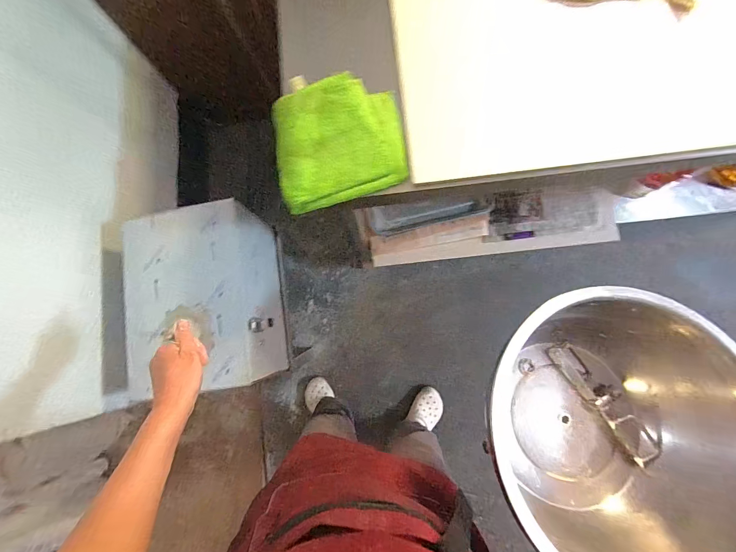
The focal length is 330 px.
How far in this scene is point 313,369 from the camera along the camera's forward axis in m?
1.39

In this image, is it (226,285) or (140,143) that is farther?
(140,143)

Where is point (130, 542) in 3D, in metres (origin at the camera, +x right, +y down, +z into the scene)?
(-0.226, 0.254, 0.310)

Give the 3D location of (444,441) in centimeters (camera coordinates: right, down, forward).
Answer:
(29.0, 63.2, 124.2)

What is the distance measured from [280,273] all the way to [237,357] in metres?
0.37

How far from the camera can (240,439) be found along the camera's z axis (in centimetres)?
134.8

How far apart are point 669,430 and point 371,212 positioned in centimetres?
86.6

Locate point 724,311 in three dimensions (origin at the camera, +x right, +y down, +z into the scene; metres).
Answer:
(1.652, 0.165, 1.510)

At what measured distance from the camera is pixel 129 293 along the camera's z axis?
0.83 m

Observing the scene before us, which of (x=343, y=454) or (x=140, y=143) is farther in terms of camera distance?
(x=140, y=143)

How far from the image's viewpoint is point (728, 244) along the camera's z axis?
1412 millimetres

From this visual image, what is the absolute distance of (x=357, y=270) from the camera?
140.3 centimetres

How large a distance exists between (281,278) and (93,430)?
1072mm

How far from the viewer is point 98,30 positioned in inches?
44.93

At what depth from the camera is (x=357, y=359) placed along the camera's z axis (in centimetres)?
138.5

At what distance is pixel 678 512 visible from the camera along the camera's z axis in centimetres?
53.3

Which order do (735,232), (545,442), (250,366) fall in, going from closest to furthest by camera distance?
1. (545,442)
2. (250,366)
3. (735,232)

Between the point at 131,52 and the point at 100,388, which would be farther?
the point at 131,52

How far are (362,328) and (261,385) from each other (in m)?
0.49

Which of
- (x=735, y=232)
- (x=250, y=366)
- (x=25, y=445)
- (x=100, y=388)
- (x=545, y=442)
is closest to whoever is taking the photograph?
(x=545, y=442)

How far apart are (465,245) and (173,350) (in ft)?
3.07

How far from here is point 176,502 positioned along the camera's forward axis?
4.168ft

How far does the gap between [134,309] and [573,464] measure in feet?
3.31
